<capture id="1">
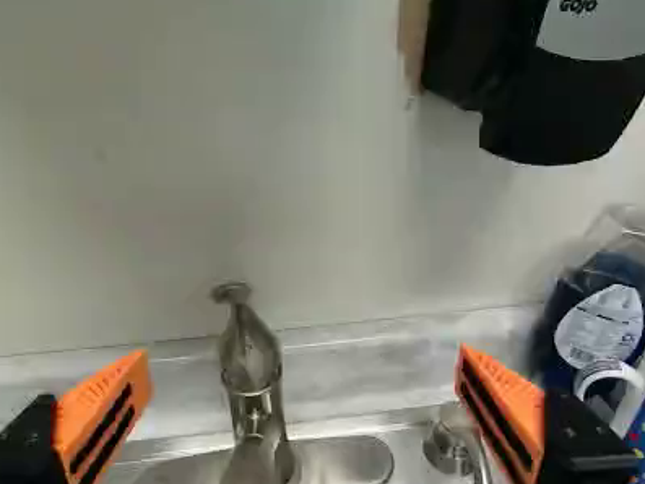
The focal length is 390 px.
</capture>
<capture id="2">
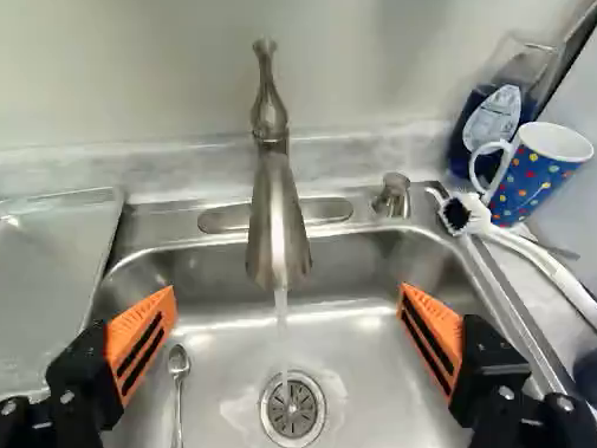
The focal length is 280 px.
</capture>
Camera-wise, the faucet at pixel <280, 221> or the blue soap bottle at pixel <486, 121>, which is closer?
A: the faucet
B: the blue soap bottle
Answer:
A
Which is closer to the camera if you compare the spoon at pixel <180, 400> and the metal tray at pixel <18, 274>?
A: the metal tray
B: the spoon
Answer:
A
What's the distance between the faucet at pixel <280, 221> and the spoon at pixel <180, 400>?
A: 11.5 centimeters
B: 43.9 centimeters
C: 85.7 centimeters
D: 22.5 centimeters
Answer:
B
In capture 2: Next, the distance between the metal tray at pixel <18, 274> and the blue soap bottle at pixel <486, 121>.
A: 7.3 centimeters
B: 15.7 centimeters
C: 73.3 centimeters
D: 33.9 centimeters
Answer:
C
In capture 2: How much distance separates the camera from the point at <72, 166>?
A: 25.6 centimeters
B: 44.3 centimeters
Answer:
B
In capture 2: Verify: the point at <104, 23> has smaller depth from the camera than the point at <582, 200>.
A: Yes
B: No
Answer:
A
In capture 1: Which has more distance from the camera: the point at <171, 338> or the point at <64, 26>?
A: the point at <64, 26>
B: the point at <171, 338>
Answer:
B
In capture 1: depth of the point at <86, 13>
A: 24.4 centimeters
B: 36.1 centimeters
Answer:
A
